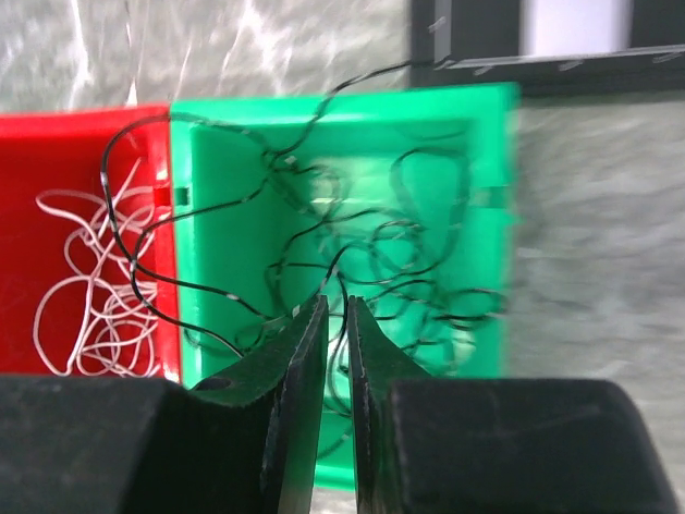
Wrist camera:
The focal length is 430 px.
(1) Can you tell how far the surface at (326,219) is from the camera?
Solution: About 22.8 centimeters.
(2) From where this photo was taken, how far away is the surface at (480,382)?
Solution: About 3.4 centimeters.
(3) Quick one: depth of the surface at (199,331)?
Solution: About 16.6 centimeters.
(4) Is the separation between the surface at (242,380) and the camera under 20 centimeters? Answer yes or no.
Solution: Yes.
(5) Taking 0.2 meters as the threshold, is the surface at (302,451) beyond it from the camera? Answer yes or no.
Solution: No.
